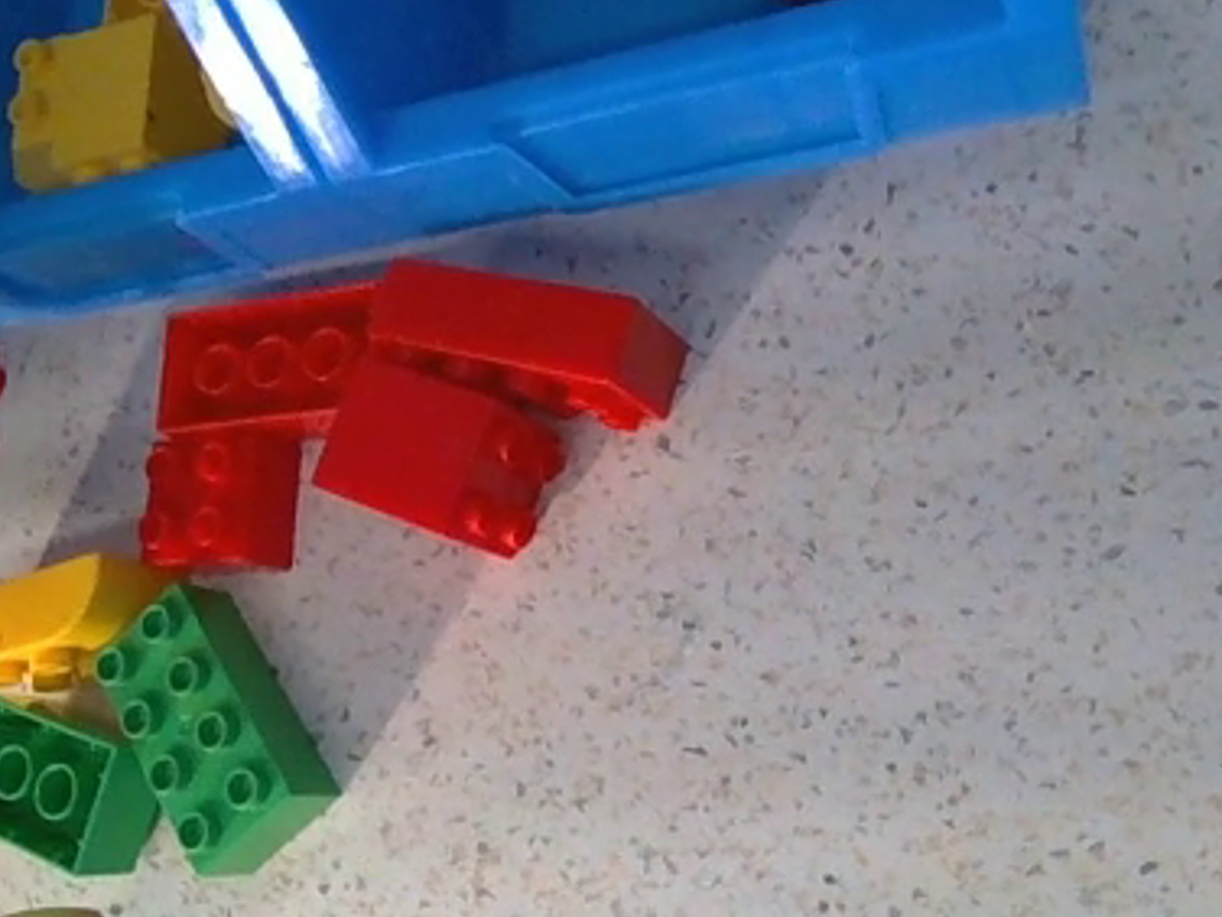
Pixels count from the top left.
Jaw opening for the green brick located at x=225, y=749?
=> 0.035 m
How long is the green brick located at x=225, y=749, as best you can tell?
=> 0.066 m
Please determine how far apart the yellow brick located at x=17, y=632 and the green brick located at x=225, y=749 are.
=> 0.063 m
